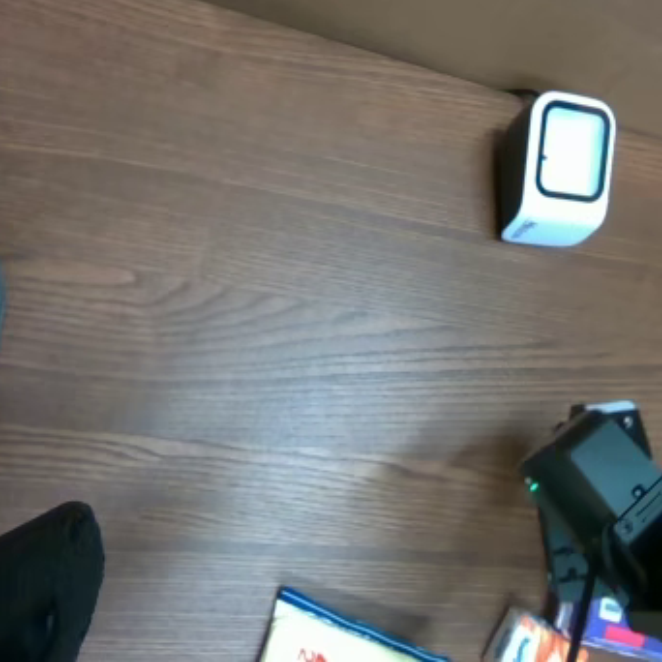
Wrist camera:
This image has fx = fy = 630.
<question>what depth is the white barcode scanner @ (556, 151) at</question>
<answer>The white barcode scanner @ (556, 151) sits about 0.555 metres away.</answer>
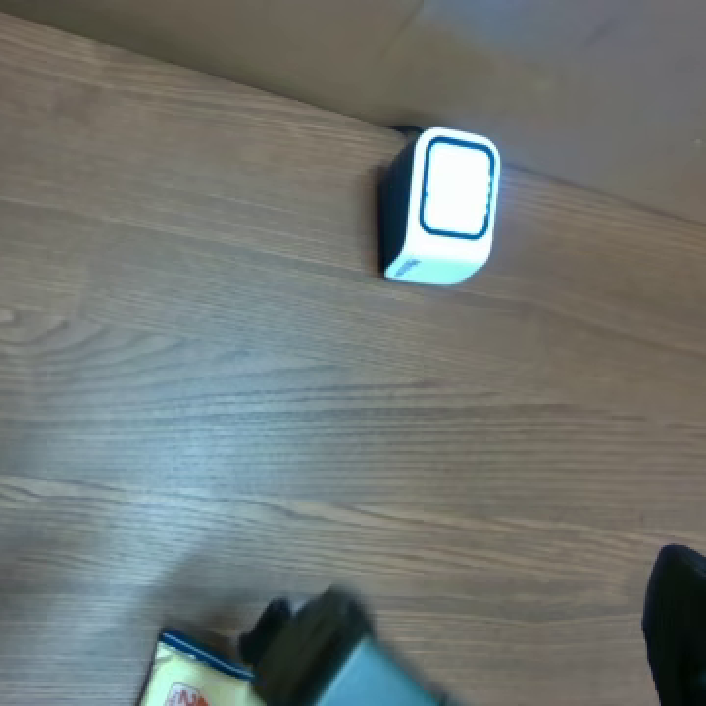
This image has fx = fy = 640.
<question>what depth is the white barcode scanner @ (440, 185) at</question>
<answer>The white barcode scanner @ (440, 185) sits about 0.554 metres away.</answer>
